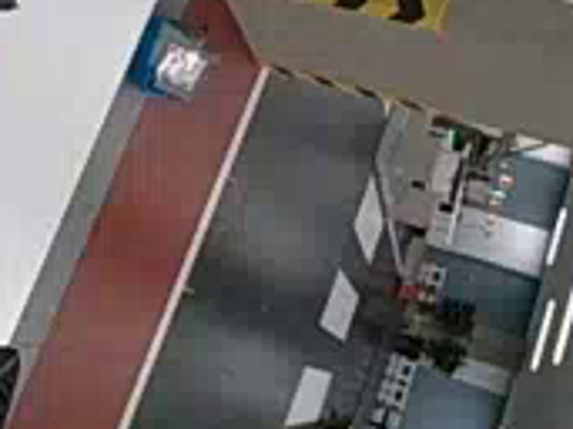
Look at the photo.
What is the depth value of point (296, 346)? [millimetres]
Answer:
Roughly 5977 mm
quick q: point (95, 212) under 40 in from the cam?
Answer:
No
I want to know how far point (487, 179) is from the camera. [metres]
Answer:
Roughly 11.427 m
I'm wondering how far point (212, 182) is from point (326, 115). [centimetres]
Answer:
Roughly 172.2 cm
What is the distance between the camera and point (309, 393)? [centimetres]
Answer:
Roughly 741.6 cm
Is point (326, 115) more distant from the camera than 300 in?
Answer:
No
